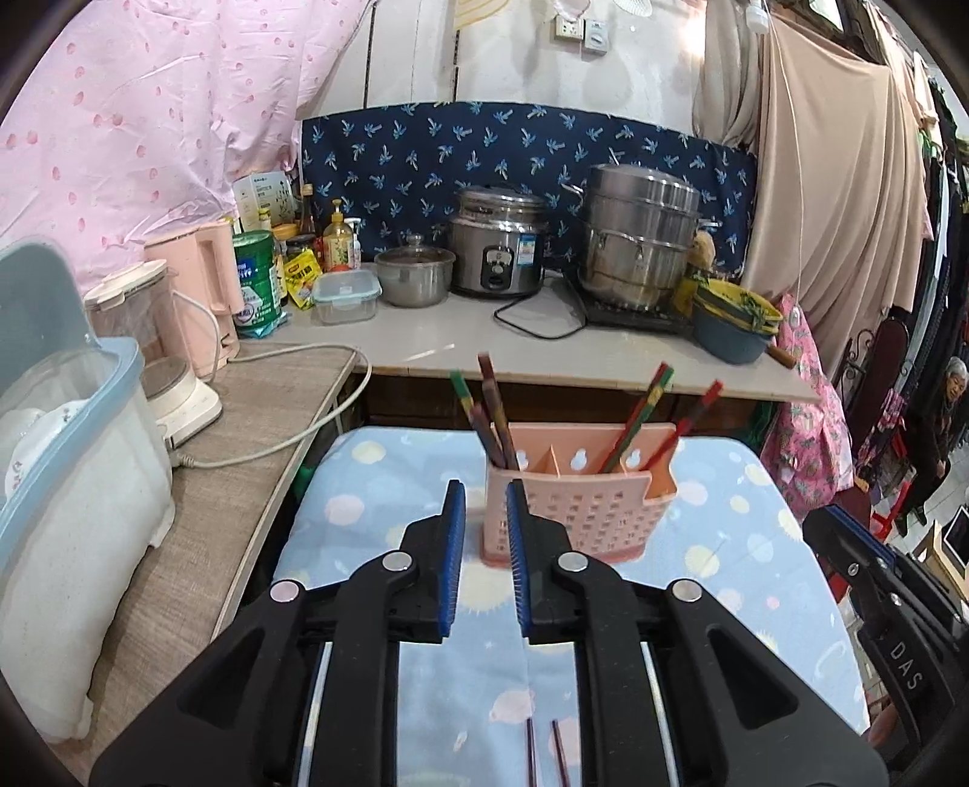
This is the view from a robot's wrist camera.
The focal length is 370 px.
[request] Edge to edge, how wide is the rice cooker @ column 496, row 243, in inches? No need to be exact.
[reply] Best guess: 9 inches.
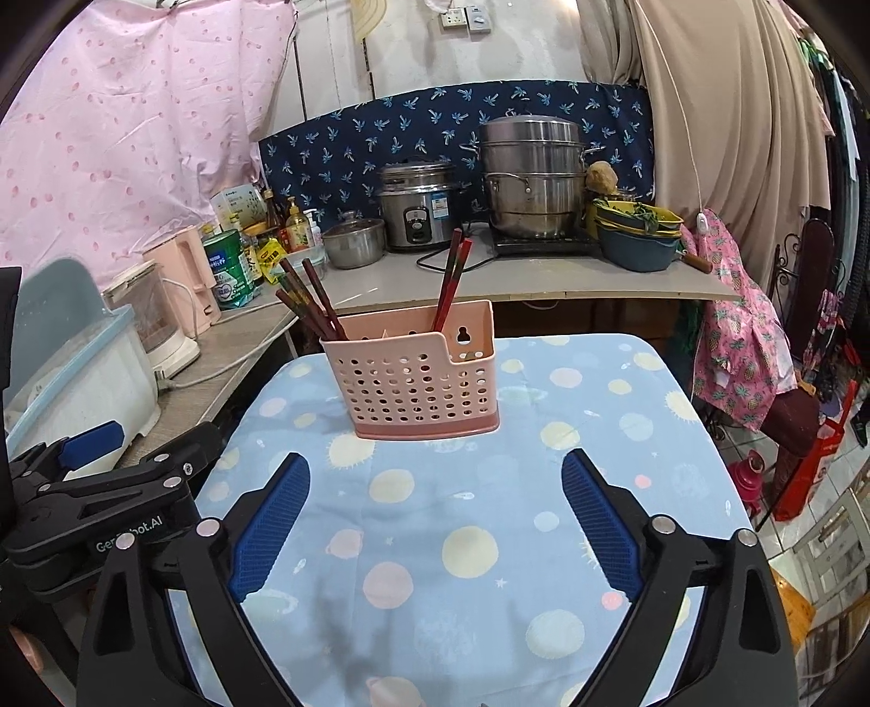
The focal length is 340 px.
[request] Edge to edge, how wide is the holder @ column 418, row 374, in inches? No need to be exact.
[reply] Best guess: 7 inches.
